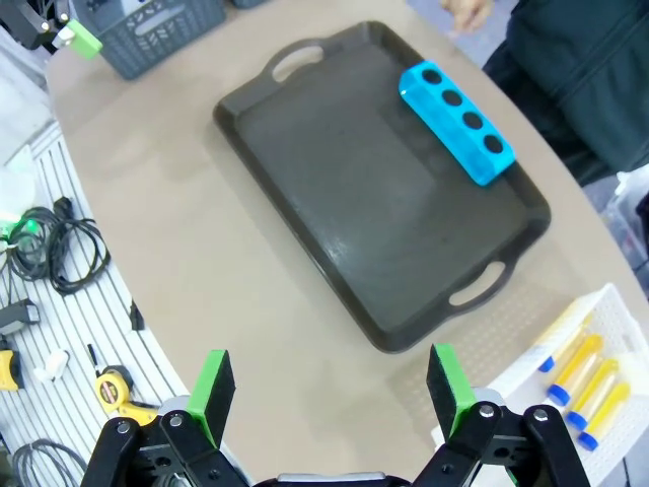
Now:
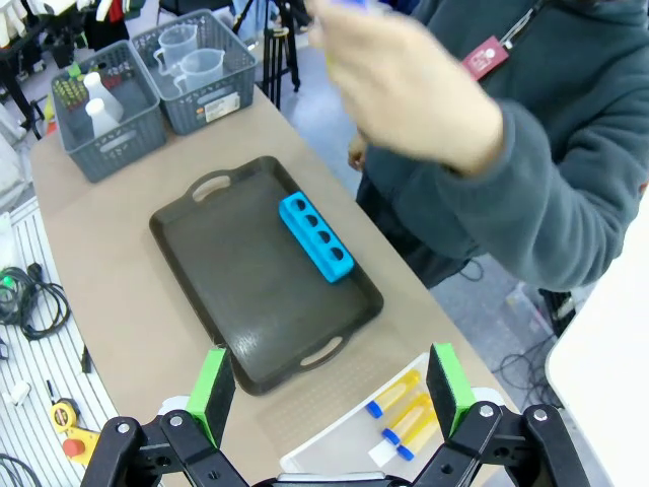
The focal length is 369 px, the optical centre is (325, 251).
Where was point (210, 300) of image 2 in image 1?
[313, 217]
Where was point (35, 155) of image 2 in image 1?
[52, 67]
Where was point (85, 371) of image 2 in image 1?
[136, 328]
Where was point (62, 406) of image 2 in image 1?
[109, 378]
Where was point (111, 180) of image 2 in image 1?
[153, 72]
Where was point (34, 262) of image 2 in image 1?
[62, 196]
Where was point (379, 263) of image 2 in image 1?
[534, 162]
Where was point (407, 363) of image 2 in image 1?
[574, 300]
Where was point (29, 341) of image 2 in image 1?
[63, 296]
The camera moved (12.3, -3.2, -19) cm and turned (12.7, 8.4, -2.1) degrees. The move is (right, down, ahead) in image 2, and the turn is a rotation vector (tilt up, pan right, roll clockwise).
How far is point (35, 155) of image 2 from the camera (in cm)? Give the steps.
Match in image 1: (52, 67)
Lens distortion: too large to triangulate
Estimated depth ≈ 70.1 cm
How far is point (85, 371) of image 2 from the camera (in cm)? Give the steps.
Match in image 1: (136, 328)
Lens distortion: too large to triangulate
Estimated depth ≈ 64.9 cm
